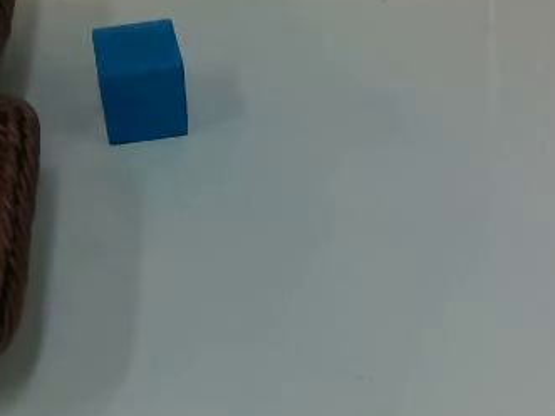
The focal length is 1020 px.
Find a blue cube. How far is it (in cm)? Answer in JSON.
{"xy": [140, 81], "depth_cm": 58.4}
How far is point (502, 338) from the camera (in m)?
0.506
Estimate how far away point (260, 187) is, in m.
0.588
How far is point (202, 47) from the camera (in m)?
0.680
